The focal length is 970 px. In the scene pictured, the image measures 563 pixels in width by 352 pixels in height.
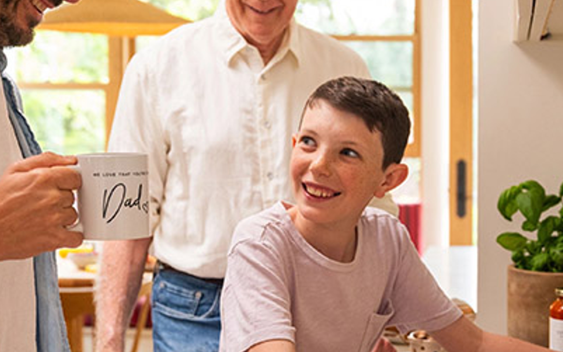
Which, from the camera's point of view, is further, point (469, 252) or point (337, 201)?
point (469, 252)

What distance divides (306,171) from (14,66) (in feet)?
19.7

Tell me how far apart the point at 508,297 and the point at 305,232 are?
1.66 feet

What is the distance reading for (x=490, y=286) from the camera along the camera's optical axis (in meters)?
2.02

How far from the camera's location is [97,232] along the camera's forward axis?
1.20m

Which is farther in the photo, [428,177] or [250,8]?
[428,177]

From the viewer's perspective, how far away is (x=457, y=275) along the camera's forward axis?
3.65m

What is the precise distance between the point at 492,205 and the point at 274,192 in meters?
0.45

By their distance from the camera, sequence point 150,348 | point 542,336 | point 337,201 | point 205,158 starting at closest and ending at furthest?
1. point 337,201
2. point 542,336
3. point 205,158
4. point 150,348

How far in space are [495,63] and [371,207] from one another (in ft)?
1.47

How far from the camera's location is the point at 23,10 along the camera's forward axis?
132 centimetres

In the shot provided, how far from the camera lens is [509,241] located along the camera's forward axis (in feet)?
5.60

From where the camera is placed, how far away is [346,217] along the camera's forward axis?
1406 millimetres

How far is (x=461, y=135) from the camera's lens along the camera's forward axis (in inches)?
252

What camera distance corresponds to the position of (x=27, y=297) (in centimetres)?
141

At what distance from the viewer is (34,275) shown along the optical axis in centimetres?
144

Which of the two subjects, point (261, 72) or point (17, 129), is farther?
point (261, 72)

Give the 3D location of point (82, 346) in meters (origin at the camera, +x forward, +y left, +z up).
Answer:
(5.25, 1.07, -0.92)

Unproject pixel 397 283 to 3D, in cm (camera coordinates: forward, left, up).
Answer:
(151, -18, -17)

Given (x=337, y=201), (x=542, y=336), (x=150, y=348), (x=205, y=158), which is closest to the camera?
(x=337, y=201)

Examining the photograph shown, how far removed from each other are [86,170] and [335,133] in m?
0.37

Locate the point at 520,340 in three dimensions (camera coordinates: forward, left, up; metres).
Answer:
(1.51, -0.37, -0.26)

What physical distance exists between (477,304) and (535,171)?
307mm
